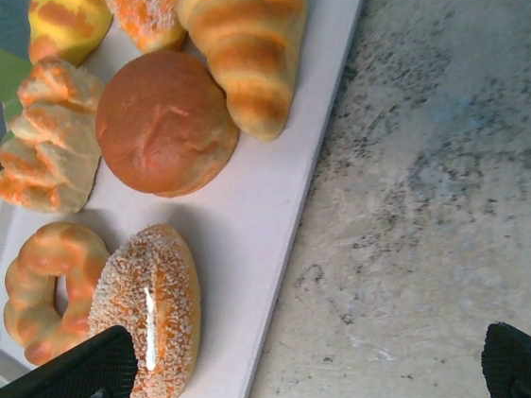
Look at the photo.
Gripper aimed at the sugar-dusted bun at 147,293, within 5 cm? nope
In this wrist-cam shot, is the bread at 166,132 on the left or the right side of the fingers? left
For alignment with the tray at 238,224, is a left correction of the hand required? yep
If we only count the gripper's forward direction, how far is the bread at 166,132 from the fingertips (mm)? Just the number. 137
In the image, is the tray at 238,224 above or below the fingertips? above
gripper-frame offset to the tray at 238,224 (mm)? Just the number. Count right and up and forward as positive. [-44, -40, 137]
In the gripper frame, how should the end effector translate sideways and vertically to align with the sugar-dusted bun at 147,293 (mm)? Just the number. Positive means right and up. [-88, -58]
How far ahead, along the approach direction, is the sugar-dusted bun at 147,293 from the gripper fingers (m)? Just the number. 0.09
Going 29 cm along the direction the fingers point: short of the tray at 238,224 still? nope
